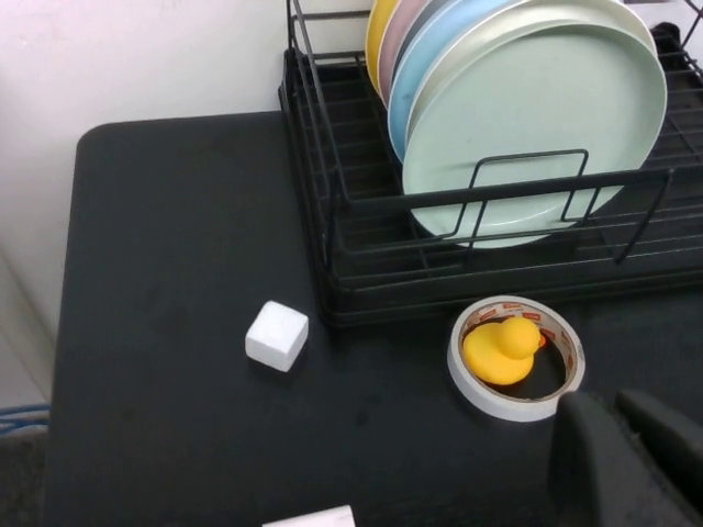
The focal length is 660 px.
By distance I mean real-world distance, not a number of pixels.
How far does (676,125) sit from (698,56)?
0.417 feet

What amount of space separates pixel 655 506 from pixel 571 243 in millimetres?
511

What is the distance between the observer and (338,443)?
0.455 m

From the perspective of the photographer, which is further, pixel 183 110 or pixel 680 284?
pixel 183 110

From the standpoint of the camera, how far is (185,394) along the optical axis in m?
0.477

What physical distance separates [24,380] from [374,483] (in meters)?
0.902

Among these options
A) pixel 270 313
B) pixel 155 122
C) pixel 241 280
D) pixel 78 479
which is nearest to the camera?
pixel 78 479

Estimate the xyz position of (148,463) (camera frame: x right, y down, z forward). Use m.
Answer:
(-0.132, 0.127, 0.442)

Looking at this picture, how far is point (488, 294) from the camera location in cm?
52.8

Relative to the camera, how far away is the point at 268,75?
0.710 meters

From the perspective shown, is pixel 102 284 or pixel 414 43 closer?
pixel 414 43

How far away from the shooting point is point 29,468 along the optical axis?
1.290 meters

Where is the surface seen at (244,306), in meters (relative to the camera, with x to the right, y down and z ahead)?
(-0.083, 0.027, 0.528)

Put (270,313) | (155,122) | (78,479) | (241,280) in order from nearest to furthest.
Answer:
1. (78,479)
2. (270,313)
3. (241,280)
4. (155,122)

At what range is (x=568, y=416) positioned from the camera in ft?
0.344

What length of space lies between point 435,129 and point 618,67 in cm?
13.7

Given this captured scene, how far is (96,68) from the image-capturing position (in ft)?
2.189

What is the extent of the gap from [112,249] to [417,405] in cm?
28.9

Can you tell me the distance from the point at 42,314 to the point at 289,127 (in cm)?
50.4

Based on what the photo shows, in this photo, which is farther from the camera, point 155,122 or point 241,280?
point 155,122

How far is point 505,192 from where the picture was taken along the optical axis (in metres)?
0.432

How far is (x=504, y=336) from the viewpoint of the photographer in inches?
18.82

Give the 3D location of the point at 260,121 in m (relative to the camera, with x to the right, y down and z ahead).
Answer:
(-0.089, -0.156, 0.682)
